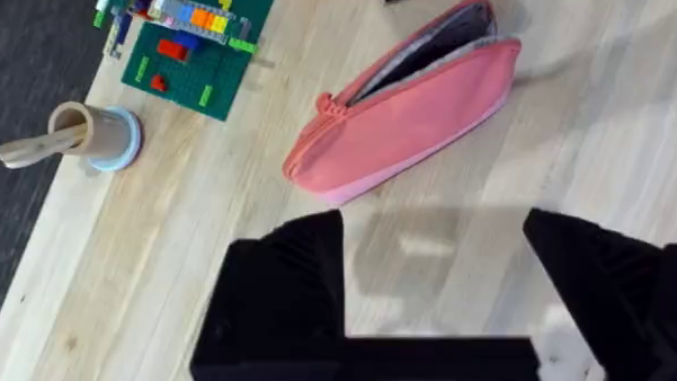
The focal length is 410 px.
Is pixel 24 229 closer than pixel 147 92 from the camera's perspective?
No

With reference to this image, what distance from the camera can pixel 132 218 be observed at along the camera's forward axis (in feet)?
1.626

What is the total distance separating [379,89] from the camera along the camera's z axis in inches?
13.28

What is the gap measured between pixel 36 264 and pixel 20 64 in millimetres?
1724

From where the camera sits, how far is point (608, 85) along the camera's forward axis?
37.1 cm

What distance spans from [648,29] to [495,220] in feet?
0.714

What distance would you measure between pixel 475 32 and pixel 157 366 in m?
0.478

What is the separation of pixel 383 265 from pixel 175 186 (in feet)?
0.856

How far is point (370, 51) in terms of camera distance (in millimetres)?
436

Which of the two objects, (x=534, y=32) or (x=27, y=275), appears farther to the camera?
(x=27, y=275)

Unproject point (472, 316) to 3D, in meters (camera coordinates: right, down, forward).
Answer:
(0.125, 0.117, 0.382)

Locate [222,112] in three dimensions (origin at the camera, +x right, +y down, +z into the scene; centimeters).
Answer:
(-13.3, -9.0, 47.3)

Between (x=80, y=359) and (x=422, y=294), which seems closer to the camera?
(x=422, y=294)

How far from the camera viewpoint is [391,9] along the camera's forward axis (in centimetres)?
43.4

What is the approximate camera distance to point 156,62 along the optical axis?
1.654 feet

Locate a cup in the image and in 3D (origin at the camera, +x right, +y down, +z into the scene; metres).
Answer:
(103, 138), at (-0.260, -0.058, 0.456)

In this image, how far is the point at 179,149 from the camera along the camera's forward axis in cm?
48.7

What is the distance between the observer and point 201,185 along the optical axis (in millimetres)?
475

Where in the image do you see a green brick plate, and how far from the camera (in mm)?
[196,45], 472 mm
